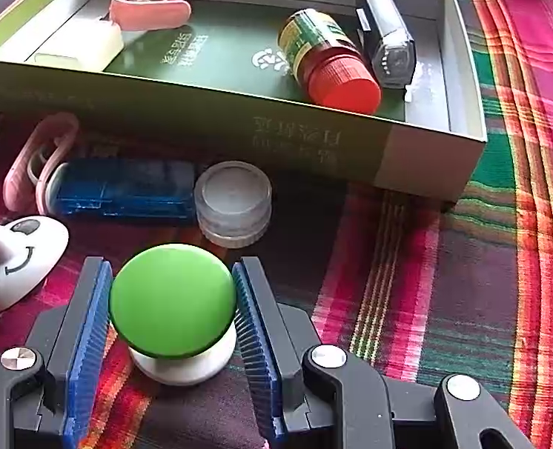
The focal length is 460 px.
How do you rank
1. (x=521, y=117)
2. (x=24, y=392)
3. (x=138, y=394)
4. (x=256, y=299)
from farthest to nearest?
(x=521, y=117), (x=138, y=394), (x=256, y=299), (x=24, y=392)

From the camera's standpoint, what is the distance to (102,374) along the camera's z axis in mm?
133

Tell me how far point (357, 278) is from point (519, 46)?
0.210 m

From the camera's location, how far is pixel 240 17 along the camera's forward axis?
0.831ft

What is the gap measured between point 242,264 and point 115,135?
10.7 cm

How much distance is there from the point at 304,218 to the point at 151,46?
0.138 m

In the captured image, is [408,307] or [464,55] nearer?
[408,307]

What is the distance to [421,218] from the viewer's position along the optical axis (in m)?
0.174

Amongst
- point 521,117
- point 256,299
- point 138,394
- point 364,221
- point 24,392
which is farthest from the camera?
point 521,117

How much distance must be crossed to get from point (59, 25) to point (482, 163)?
0.847 ft

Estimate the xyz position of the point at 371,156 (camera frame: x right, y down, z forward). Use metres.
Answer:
(0.036, -0.024, 0.169)

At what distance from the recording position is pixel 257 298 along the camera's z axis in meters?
0.104

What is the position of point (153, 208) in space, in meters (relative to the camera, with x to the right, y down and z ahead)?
(-0.044, -0.005, 0.159)

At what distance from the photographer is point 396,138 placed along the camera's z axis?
0.519ft

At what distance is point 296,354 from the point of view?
87 millimetres

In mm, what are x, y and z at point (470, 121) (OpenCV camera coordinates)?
(81, -38, 173)

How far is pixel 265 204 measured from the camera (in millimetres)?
156

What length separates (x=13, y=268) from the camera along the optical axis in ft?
0.421

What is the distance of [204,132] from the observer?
17.8 centimetres

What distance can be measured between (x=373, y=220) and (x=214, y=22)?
0.157 metres

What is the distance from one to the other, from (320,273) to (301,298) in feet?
0.041

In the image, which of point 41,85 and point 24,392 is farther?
point 41,85
